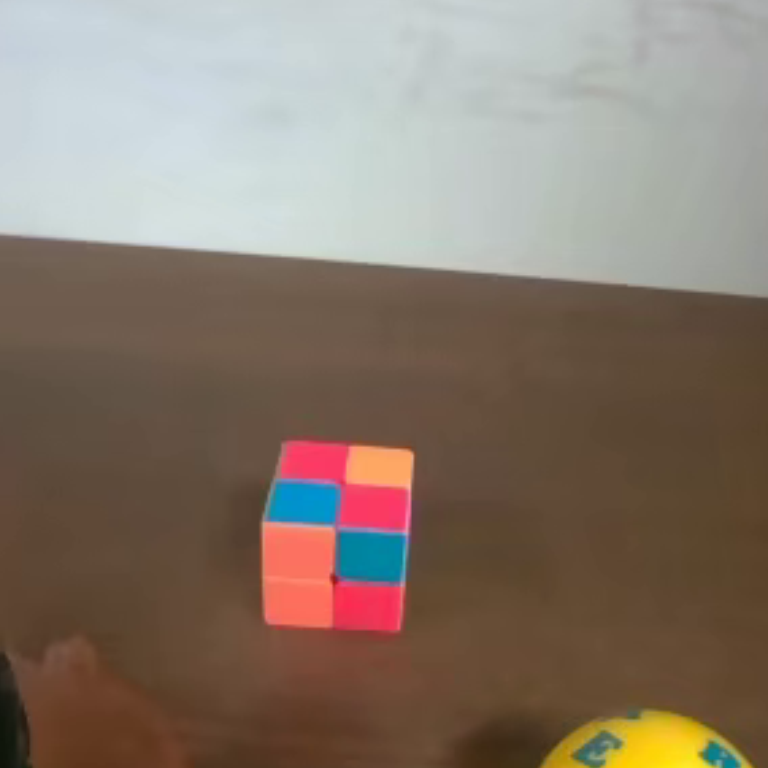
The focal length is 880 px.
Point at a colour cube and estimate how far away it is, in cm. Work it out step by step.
Pixel: (336, 520)
Edge pixels: (330, 625), (341, 445)
Size in the image = √((341 - 330)² + (625 - 445)²) = 180 px
True size ≈ 6.7 cm
Depth = focal length · true size / size in the image = 880 · 6.7 / 180 = 32.8 cm
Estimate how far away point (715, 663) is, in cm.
33.1
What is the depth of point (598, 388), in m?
0.503
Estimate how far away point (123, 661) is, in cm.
30.4
